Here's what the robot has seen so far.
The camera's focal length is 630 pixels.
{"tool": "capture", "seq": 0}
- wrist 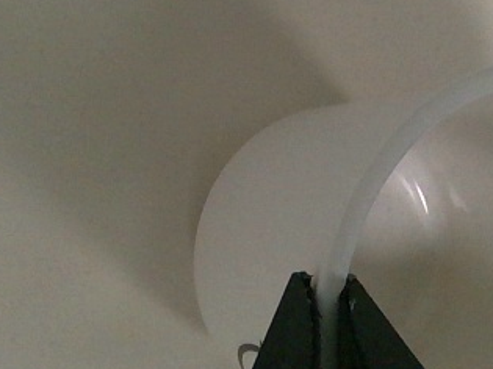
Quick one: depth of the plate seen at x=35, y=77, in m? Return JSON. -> {"value_m": 0.170}
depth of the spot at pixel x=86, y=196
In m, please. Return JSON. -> {"value_m": 0.175}
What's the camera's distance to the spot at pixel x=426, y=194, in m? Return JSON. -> {"value_m": 0.187}
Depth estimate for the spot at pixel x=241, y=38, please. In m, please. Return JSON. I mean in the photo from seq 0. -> {"value_m": 0.189}
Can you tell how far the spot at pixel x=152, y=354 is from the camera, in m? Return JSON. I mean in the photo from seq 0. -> {"value_m": 0.181}
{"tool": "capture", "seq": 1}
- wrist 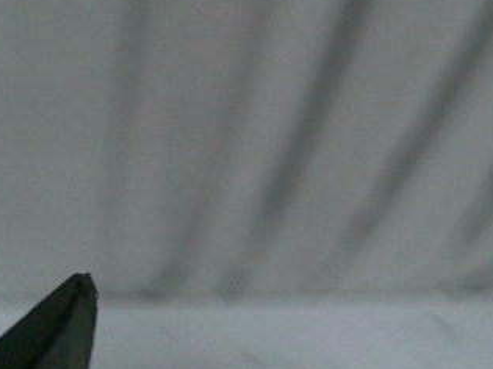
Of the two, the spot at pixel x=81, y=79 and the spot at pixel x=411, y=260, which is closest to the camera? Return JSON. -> {"value": "spot at pixel x=81, y=79"}
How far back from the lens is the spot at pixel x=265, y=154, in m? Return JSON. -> {"value_m": 0.408}
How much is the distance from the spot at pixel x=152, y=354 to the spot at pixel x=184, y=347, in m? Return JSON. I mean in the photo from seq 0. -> {"value_m": 0.009}
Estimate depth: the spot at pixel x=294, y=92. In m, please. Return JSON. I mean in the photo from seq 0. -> {"value_m": 0.196}
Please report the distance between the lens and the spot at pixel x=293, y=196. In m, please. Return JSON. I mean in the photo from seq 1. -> {"value_m": 0.436}
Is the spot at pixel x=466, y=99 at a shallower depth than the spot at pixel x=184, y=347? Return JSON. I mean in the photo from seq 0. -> {"value": true}
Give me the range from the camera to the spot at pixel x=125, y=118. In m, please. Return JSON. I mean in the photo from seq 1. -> {"value_m": 0.371}
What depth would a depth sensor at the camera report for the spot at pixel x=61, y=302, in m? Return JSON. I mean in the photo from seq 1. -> {"value_m": 0.091}
